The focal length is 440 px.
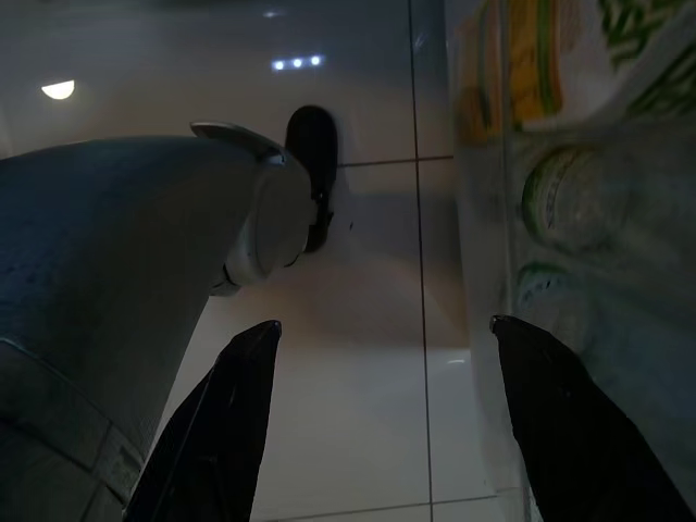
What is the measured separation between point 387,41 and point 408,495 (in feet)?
2.270

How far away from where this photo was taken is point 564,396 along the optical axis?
0.260 feet

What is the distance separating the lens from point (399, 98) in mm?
588

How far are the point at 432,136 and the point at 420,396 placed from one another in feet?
1.278

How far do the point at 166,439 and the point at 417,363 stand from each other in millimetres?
626

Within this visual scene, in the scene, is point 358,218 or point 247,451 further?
point 358,218

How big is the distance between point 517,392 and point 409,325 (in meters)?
0.561

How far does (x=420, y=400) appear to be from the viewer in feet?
2.237

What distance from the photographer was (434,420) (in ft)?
2.259

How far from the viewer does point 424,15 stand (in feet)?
1.857

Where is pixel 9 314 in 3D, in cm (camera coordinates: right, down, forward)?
(-6.9, 1.2, 8.9)

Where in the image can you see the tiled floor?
[359,271]

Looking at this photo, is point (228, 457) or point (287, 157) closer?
point (228, 457)

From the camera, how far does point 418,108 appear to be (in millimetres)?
592

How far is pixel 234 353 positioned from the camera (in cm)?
9.0

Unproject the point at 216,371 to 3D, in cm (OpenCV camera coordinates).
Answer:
(-2.5, 2.3, 8.5)

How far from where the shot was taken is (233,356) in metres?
0.089
